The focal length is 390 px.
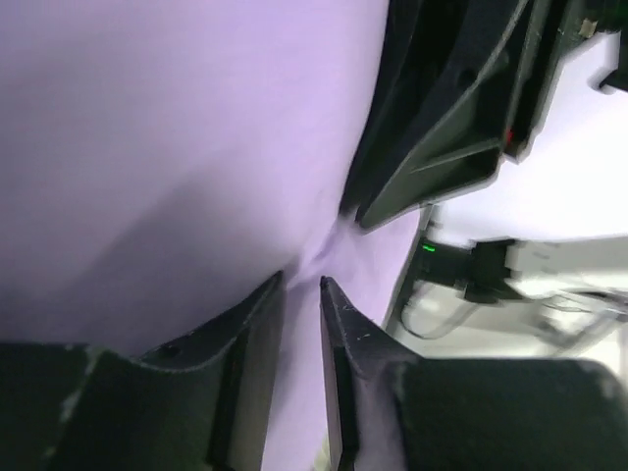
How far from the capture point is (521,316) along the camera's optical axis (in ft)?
3.113

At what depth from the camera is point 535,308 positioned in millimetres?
913

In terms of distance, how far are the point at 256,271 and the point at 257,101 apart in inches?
2.29

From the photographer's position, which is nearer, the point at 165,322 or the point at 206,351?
the point at 206,351

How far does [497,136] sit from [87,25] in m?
0.170

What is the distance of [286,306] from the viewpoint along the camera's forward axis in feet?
0.507

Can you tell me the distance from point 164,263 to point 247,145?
4.5cm

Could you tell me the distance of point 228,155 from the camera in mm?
116

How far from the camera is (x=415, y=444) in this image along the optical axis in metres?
0.032

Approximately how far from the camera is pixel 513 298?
50.6 cm

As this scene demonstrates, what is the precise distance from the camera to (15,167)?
0.071m

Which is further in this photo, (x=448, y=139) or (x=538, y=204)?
(x=538, y=204)

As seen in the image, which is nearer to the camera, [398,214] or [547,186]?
[398,214]

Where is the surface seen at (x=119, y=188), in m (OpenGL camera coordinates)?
(-0.045, 0.011, -0.089)

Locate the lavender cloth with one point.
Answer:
(178, 147)

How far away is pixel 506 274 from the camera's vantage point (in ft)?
1.622

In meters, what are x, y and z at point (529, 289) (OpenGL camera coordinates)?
(0.276, -0.066, -0.485)

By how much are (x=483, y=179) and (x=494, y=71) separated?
2.11 inches
